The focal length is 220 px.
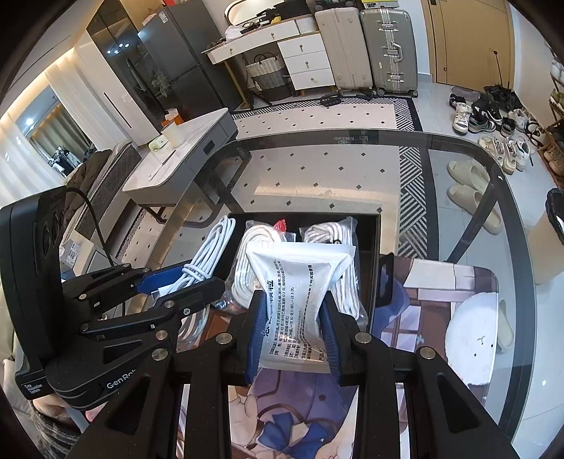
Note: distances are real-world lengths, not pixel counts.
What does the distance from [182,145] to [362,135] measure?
886mm

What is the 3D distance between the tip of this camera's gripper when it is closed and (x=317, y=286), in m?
0.024

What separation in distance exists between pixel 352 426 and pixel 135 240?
1.638m

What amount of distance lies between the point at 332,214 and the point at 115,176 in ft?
6.020

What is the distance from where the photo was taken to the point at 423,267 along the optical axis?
8.75 inches

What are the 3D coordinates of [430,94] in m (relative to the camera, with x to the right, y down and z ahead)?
(1.083, -1.178, 1.130)

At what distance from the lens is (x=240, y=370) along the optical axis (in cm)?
6.6

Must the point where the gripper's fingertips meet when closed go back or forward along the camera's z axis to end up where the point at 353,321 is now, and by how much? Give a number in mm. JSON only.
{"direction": "back", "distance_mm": 37}

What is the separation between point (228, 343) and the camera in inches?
2.97

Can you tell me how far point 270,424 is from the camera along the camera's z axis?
180 millimetres

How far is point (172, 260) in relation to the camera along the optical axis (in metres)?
0.401

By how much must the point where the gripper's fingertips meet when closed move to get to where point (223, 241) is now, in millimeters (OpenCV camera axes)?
(-54, -39, 31)

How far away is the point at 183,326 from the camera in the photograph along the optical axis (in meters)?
0.151

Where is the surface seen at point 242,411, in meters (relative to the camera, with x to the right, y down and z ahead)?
(-0.059, 0.198, 0.195)

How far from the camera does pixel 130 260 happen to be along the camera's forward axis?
3.816ft

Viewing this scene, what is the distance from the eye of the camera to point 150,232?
1.226 meters

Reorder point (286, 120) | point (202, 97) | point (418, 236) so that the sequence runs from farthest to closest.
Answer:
point (202, 97), point (286, 120), point (418, 236)

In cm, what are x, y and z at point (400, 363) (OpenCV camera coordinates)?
(4.1, 4.6, 6.6)

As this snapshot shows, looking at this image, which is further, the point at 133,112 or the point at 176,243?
the point at 133,112

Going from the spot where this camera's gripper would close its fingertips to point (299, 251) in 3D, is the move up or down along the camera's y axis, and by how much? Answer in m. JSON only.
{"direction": "up", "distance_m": 0.032}

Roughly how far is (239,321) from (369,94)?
1725 millimetres

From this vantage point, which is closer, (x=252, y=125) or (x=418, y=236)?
(x=418, y=236)

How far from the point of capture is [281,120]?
1.392m

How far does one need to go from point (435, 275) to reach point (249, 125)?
1.713 m

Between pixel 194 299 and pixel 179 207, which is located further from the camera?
pixel 179 207

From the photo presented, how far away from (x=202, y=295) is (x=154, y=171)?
1028 millimetres

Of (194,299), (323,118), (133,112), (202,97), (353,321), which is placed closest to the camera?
(353,321)
